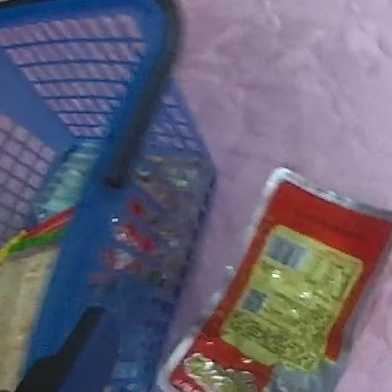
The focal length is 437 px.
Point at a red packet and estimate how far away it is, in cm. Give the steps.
Location: (286, 304)
Edges: (228, 279), (351, 347)
Apparent span = sqrt((351 - 228)**2 + (347 - 279)**2) = 141 px
Actual span ~ 7.7 cm
Depth = focal length * actual span / apparent span = 437 * 7.7 / 141 = 23.9 cm
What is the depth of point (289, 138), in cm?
27.3
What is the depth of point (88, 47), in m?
0.206
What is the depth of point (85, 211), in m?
0.140
